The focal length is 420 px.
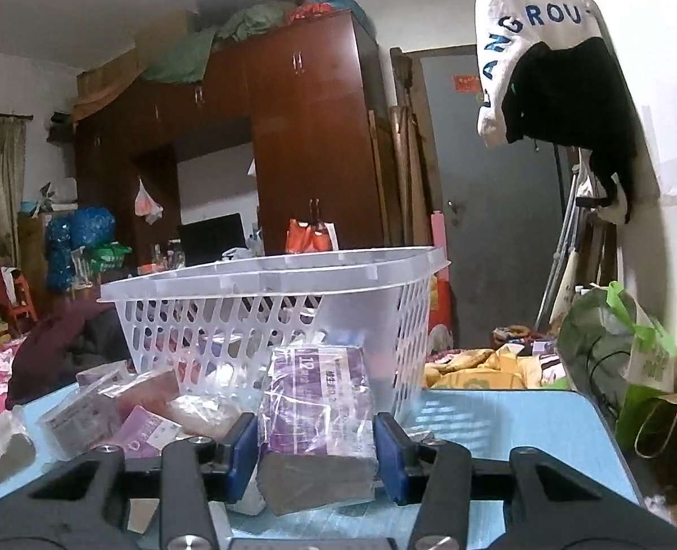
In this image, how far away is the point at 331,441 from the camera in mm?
115

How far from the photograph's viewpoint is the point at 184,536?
55 millimetres

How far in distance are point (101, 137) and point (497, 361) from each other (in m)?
3.516

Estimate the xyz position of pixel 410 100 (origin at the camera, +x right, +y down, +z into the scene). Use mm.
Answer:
(506, -1230, 2770)

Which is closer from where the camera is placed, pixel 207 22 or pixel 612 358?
pixel 612 358

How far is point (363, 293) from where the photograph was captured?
0.825 ft

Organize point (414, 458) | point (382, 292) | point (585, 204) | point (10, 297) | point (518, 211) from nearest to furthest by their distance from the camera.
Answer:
point (414, 458), point (382, 292), point (585, 204), point (518, 211), point (10, 297)

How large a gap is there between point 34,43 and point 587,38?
4.315 metres

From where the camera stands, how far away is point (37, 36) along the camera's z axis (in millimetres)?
2734

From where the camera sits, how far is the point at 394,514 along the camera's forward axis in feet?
0.656

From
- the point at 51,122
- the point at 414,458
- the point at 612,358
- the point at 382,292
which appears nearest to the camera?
the point at 414,458

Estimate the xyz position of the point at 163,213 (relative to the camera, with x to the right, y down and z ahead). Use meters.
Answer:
(-1.455, -0.541, 3.330)

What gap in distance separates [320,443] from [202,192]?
3.569m

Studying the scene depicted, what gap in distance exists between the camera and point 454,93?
8.122ft

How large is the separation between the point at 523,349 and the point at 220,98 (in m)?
2.452

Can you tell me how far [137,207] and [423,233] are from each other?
85.91 inches

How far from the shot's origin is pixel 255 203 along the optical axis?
10.685 feet

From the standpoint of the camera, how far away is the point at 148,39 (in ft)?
9.422

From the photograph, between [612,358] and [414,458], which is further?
[612,358]

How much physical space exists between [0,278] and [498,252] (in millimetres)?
3676

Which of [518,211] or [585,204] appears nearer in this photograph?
[585,204]

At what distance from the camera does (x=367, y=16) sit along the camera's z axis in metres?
2.795

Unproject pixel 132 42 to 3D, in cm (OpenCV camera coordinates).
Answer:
(-196.5, -236.6, 337.1)
